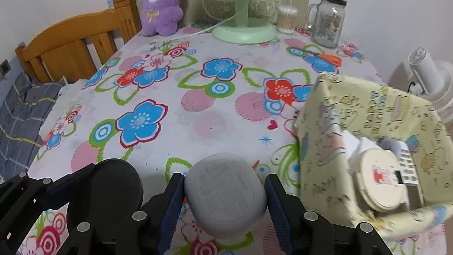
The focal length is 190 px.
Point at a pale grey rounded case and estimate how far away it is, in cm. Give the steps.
Position in the image: (225, 194)
Endpoints: (191, 212), (259, 179)
Apparent span = sqrt((259 - 191)**2 + (212 - 179)**2) = 76 px
Actual span ~ 4.3 cm
Depth = focal length * actual span / apparent span = 190 * 4.3 / 76 = 10.8 cm
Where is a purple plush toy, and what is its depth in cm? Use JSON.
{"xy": [162, 2], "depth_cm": 42.6}
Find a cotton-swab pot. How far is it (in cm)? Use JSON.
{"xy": [286, 19], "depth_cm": 44.8}
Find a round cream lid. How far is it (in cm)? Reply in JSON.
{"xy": [382, 182], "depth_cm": 14.5}
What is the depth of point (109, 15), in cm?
50.0
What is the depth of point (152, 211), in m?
0.08
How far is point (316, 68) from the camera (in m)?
0.35
